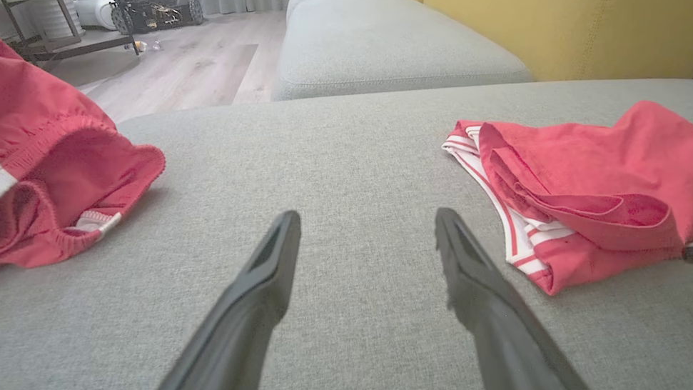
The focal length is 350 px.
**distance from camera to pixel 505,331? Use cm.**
About 6.6 cm.

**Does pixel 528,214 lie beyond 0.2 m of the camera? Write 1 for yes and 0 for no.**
1

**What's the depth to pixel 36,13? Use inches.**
About 99.6 in.

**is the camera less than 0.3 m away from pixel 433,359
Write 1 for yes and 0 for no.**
1

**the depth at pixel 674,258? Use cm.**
About 22.8 cm.

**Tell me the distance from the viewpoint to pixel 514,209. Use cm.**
About 25.4 cm.

